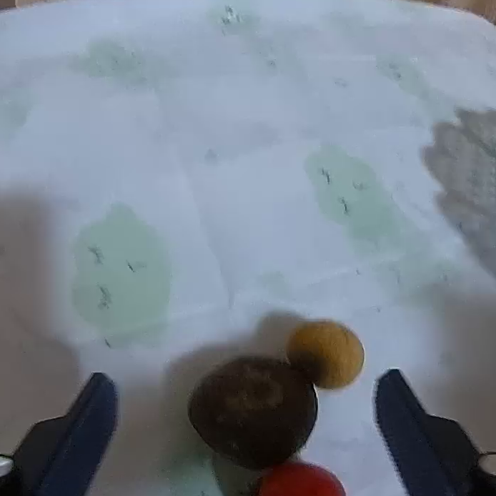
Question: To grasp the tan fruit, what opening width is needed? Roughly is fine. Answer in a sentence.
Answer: It measures about 1in.

